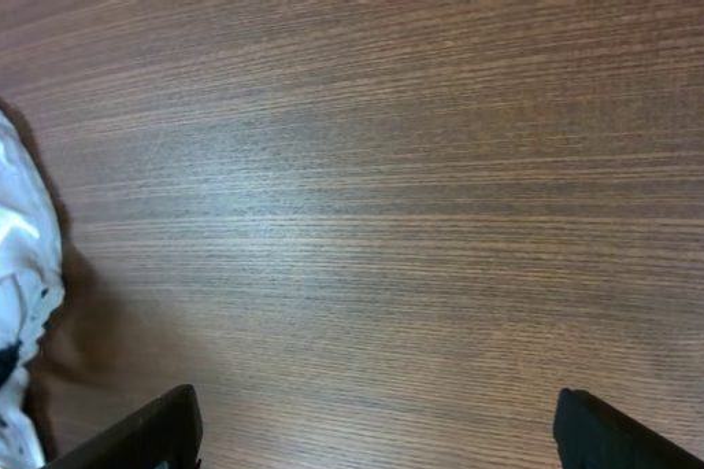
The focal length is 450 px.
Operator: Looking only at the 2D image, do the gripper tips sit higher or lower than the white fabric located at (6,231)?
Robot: lower
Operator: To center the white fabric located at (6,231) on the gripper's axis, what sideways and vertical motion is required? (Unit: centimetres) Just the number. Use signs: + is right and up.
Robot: (-25.7, -4.3)
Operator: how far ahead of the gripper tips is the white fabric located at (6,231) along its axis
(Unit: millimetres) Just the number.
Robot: 199
